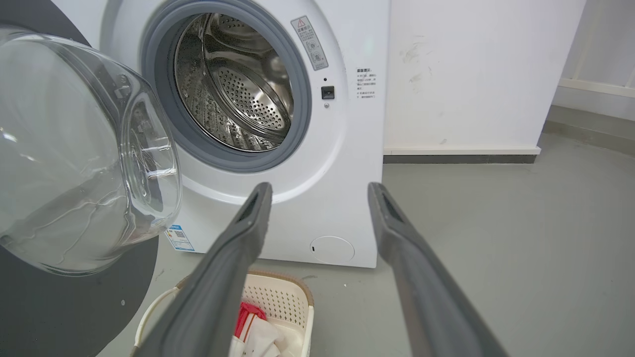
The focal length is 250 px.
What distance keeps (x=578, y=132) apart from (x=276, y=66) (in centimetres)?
140.7

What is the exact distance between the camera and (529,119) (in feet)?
2.966

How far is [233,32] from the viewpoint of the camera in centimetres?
74.0

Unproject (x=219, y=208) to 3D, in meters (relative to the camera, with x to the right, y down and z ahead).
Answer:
(-0.239, 0.079, 0.610)

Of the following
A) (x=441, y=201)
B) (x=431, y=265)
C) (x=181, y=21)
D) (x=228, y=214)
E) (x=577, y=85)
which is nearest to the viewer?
(x=431, y=265)

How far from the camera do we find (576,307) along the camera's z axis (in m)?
0.520

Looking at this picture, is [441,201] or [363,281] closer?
[363,281]

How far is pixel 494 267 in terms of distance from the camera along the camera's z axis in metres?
0.634

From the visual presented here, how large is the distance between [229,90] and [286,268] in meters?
0.617

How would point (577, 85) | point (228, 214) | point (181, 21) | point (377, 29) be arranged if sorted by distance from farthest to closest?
point (577, 85)
point (228, 214)
point (181, 21)
point (377, 29)

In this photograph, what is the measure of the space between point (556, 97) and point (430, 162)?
80.1 centimetres

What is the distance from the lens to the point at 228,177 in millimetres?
571

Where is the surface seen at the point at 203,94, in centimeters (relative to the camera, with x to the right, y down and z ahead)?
(-36.0, -26.6, 78.8)

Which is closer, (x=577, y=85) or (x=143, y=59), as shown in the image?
(x=143, y=59)

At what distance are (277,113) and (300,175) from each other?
0.409 m

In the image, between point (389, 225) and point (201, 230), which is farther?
point (201, 230)

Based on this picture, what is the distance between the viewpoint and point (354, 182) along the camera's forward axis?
0.495 meters

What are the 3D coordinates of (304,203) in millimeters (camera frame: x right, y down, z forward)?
(-23, 60, 550)

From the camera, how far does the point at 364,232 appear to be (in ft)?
1.873

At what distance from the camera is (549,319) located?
510 mm

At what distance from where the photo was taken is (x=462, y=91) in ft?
2.948

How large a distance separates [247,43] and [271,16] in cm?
43.3

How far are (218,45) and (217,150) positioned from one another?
1.367 feet
